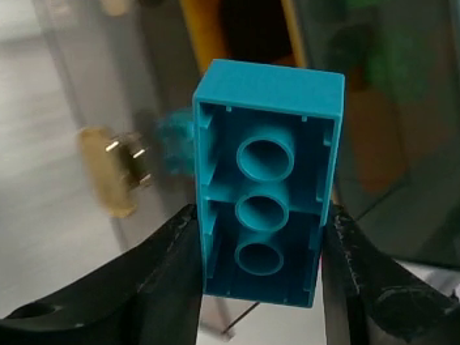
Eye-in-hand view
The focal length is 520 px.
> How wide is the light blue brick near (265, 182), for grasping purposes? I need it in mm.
Approximately 32 mm.
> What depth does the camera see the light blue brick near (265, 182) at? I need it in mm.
Approximately 119 mm.
